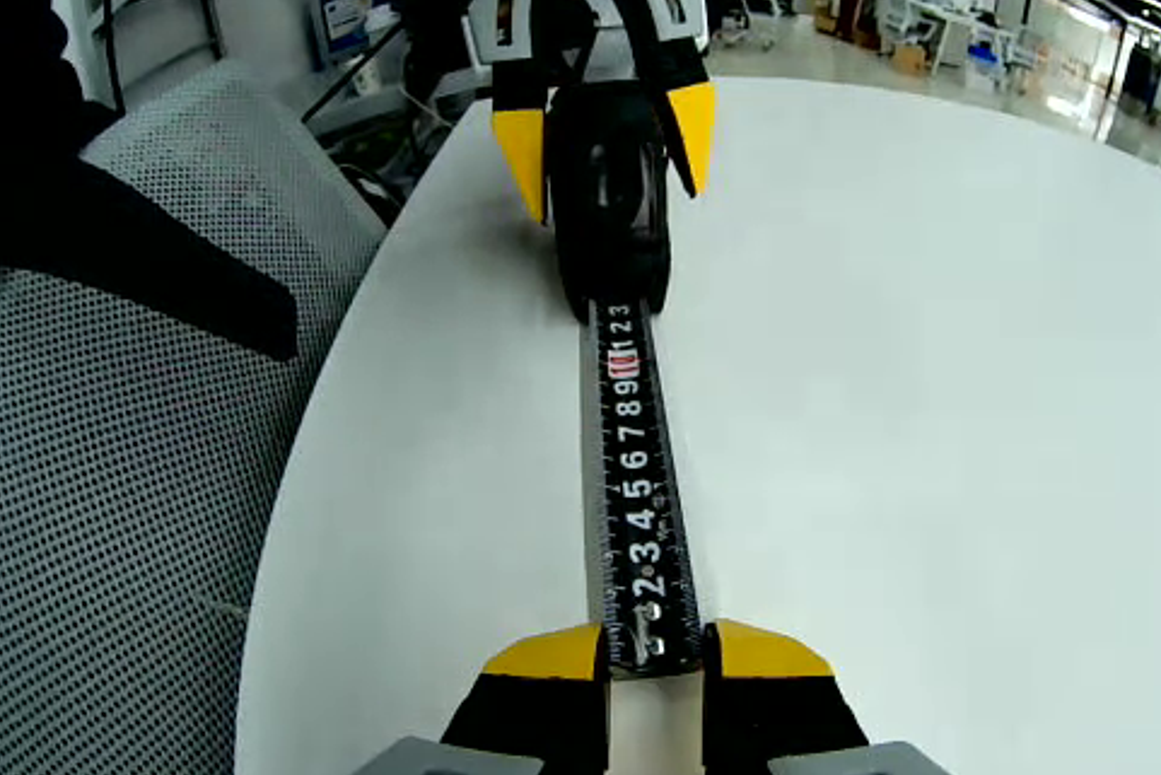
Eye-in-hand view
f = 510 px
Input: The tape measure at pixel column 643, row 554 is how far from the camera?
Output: 0.13 m.
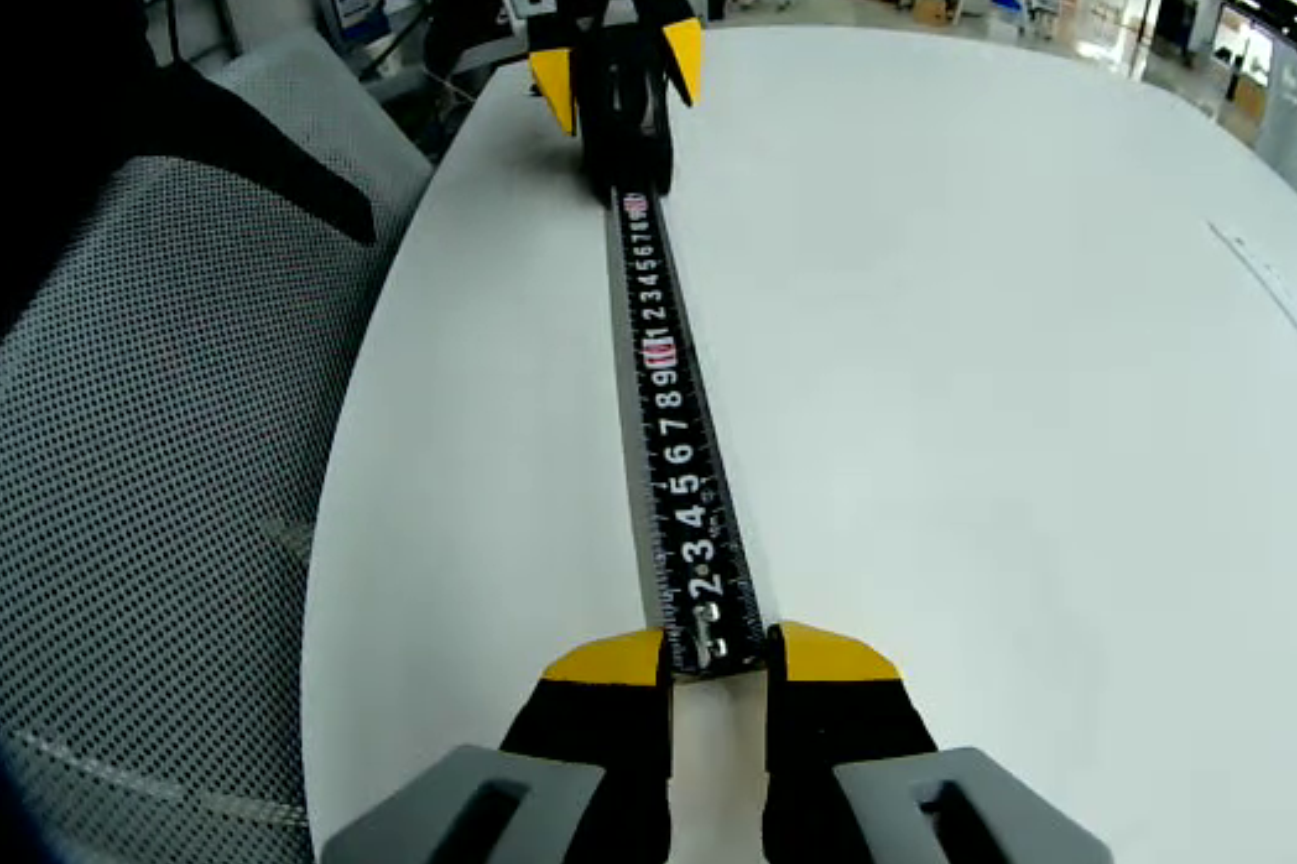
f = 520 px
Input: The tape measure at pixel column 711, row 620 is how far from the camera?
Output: 0.12 m.
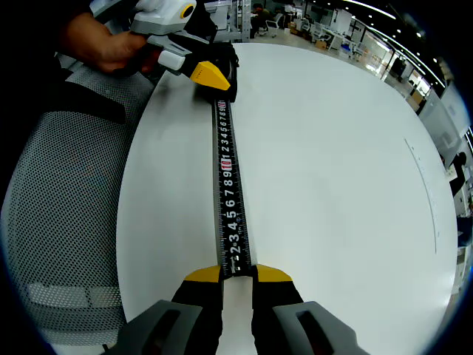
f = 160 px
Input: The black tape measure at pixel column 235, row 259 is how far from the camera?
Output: 0.11 m.
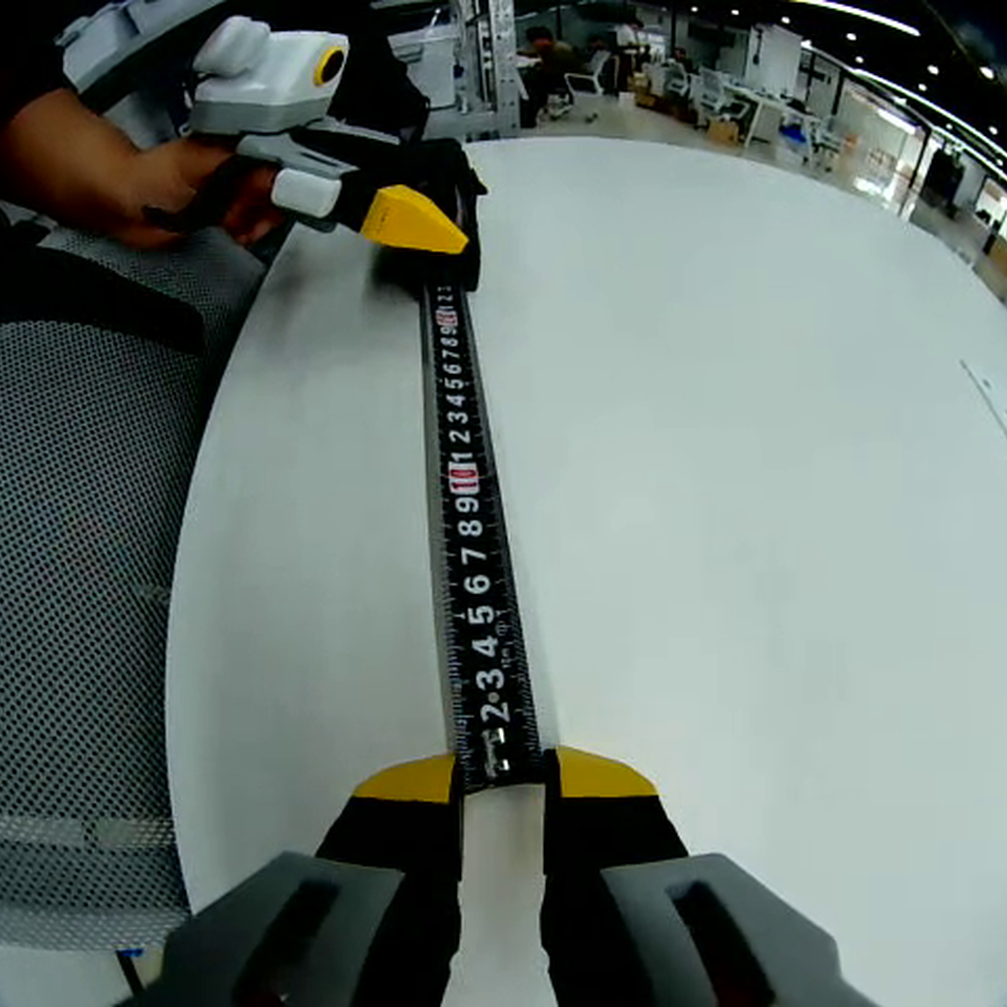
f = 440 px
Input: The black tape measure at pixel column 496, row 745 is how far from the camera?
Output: 0.11 m.
